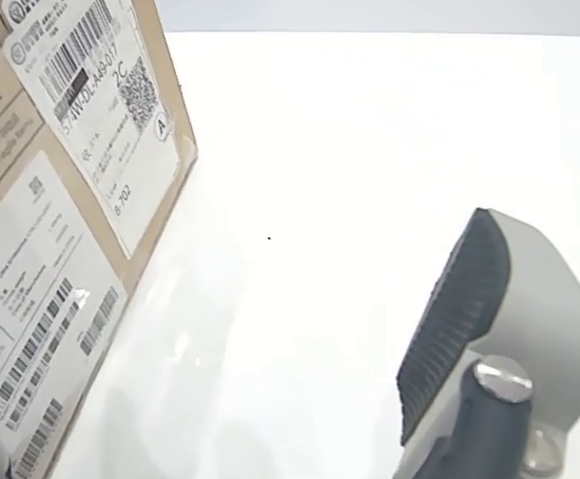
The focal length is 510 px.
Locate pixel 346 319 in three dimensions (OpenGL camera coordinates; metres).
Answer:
(0.023, -0.036, -0.232)

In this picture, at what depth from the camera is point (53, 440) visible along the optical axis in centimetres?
20.9

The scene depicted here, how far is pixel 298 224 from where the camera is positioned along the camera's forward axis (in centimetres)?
26.9

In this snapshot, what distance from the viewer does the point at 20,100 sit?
161mm

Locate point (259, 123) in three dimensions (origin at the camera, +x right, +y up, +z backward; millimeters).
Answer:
(-21, 70, -322)

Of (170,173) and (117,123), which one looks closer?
(117,123)

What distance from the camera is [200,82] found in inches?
14.18

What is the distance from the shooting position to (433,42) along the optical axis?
0.35 metres

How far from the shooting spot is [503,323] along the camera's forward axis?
0.08 meters

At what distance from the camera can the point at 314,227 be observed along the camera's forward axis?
266 mm

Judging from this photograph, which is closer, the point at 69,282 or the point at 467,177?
the point at 69,282

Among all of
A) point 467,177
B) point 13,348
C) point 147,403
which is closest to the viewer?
point 13,348

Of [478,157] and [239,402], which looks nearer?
[239,402]

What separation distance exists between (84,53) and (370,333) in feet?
0.54

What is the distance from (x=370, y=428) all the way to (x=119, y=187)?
143mm

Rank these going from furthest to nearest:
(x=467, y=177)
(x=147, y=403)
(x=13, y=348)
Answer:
(x=467, y=177), (x=147, y=403), (x=13, y=348)

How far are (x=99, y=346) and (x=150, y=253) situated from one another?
5.4cm

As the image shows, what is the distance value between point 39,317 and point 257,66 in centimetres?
24.3

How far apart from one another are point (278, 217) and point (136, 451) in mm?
128

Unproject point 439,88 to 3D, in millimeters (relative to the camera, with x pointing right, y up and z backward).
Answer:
(91, 91, -320)

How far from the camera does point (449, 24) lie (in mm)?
1453

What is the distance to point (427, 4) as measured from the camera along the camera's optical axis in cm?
153.1
